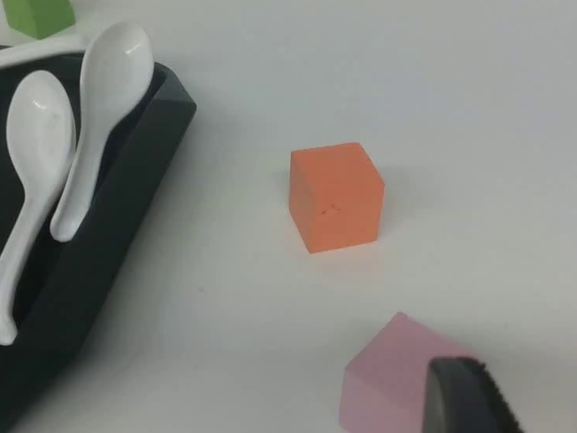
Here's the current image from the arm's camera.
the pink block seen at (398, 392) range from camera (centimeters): 22.6
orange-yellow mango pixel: Not in frame
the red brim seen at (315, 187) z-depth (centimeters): Red brim not found
